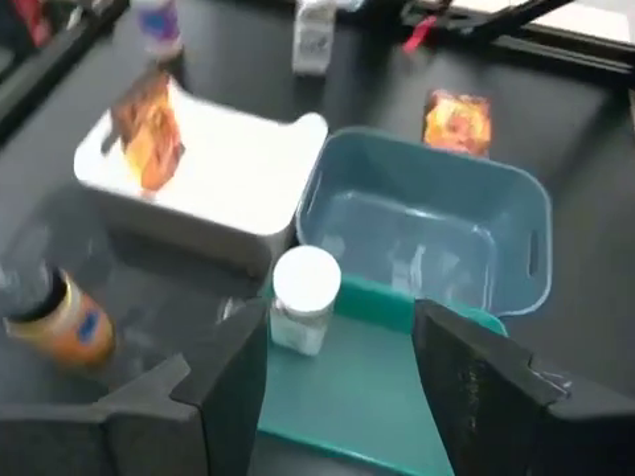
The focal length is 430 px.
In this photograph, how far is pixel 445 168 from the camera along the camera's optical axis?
408 millimetres

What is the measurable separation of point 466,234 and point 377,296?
15.0 centimetres

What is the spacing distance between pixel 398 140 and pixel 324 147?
69 mm

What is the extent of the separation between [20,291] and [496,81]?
1.920 feet

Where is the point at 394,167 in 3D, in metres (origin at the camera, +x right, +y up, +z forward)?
(0.075, 0.069, 0.421)

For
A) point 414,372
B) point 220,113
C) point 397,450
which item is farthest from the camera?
point 220,113

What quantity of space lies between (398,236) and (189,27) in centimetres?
41.7

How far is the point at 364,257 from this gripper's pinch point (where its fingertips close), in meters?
0.316

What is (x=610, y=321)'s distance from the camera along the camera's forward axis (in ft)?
1.355

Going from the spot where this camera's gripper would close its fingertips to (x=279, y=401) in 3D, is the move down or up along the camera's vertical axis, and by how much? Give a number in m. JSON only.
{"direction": "down", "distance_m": 0.113}

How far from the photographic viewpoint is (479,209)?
17.01 inches

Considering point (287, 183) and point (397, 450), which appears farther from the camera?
point (287, 183)

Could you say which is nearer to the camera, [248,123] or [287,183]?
[248,123]

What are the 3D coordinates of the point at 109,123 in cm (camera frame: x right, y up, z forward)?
(-19.3, 10.6, 38.8)

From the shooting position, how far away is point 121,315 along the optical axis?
0.374 m

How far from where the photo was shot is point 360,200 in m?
0.455

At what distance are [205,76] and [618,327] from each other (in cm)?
53.4

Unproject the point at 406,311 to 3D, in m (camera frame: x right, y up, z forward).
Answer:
(0.073, -0.061, 0.356)

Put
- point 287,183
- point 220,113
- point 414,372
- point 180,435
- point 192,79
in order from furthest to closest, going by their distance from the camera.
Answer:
1. point 192,79
2. point 287,183
3. point 220,113
4. point 414,372
5. point 180,435

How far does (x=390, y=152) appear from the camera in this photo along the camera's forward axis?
0.410 metres

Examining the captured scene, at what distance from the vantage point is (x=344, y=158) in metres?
0.419

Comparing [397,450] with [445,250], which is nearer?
[397,450]

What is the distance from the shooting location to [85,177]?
0.348 m

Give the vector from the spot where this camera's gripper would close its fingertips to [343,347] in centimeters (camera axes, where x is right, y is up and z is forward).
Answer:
(1.6, -7.5, 26.5)

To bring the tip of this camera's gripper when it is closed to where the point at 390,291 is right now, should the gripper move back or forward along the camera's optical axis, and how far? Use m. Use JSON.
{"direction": "forward", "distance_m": 0.235}

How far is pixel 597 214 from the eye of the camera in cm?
48.0

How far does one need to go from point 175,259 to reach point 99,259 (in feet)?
0.234
